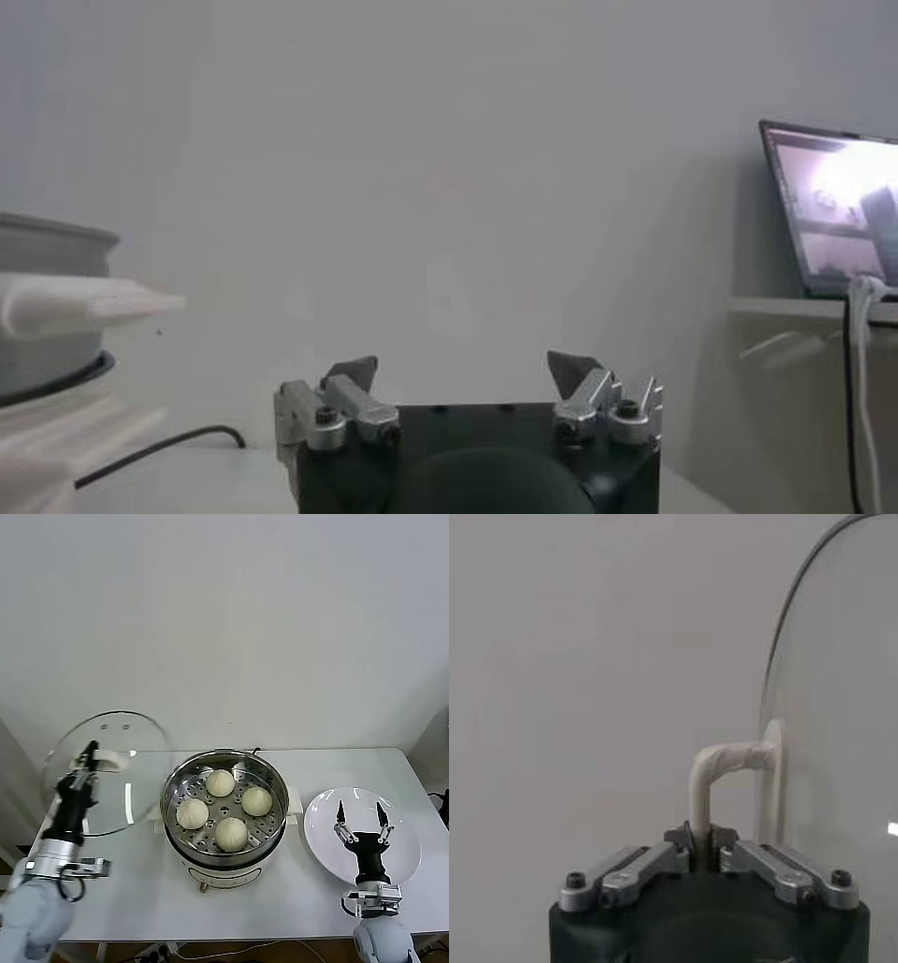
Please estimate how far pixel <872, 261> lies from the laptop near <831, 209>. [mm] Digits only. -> 79
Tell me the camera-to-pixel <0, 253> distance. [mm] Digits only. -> 175
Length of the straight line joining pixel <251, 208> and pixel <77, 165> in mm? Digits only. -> 194
